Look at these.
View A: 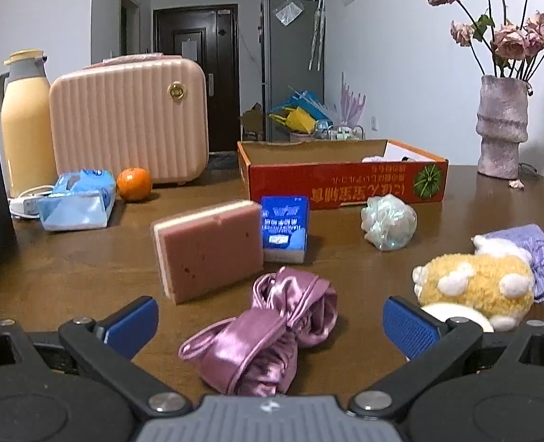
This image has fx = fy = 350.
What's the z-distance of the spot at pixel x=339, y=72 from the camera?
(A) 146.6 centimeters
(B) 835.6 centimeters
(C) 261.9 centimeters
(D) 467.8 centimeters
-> C
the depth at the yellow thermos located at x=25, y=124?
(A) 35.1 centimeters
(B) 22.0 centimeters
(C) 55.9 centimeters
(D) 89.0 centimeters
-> C
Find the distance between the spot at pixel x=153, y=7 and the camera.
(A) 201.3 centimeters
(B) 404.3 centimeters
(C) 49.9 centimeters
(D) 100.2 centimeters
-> B
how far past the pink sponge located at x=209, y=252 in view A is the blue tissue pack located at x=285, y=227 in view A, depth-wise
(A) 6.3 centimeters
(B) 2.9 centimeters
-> A
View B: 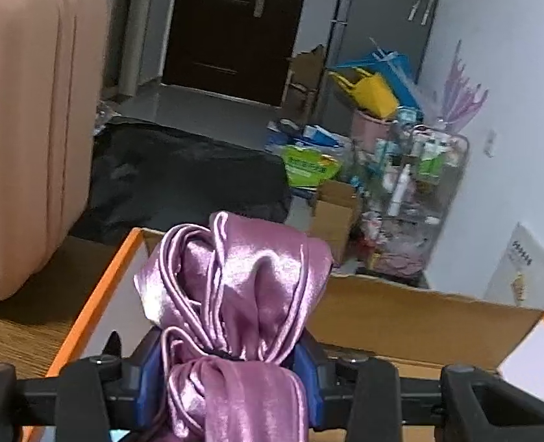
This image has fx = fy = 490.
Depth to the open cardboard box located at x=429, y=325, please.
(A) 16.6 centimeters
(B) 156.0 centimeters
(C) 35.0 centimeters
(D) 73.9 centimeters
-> C
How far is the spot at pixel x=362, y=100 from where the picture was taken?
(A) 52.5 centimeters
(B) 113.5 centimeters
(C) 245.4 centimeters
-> C
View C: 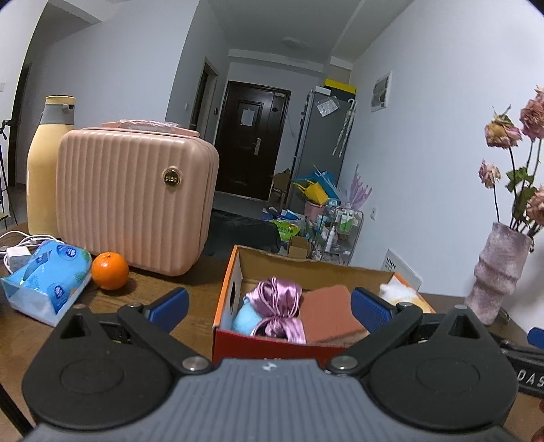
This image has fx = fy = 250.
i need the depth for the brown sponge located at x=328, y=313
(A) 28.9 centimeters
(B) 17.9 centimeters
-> A
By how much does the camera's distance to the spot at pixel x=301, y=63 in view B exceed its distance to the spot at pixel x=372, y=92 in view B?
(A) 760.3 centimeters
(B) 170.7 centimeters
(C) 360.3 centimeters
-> B
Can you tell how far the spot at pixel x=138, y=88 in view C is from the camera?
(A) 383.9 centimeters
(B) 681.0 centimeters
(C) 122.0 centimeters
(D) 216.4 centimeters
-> D
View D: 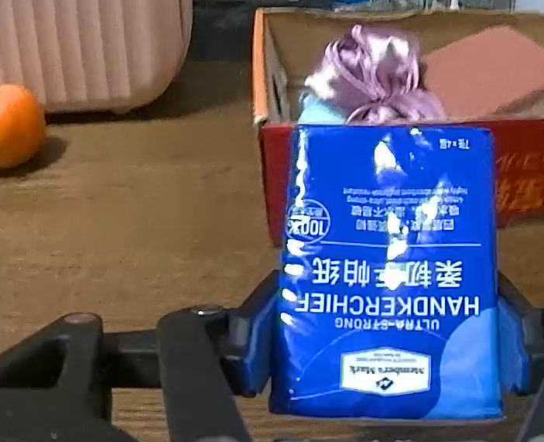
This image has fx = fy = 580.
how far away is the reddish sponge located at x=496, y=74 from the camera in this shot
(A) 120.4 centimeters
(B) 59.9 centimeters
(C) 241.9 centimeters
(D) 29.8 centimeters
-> D
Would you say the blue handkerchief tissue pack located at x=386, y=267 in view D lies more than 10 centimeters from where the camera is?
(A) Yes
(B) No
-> A
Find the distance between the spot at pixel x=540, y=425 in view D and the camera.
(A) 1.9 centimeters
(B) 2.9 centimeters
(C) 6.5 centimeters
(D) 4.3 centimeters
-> C
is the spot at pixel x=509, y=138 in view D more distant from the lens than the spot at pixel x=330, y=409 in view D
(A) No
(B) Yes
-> B
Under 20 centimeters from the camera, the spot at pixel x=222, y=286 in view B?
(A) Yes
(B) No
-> A
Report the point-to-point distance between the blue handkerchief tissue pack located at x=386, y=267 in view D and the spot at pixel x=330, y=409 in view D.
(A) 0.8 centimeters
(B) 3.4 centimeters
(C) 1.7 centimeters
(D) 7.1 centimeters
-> B
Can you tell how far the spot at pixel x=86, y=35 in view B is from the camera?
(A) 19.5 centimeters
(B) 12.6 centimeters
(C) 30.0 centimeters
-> C
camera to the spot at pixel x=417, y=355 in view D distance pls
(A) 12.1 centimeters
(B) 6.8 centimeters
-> A
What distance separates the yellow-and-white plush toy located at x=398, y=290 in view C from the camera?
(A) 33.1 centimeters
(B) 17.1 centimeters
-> A
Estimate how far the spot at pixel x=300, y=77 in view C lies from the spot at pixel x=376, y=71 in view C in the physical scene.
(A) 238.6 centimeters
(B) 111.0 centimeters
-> A
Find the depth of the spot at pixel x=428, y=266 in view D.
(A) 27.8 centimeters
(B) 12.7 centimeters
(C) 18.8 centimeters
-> B
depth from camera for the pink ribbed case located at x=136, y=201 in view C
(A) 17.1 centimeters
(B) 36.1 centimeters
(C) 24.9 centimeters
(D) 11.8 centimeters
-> B
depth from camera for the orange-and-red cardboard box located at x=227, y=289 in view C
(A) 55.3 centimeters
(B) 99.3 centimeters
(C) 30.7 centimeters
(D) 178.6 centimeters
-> C
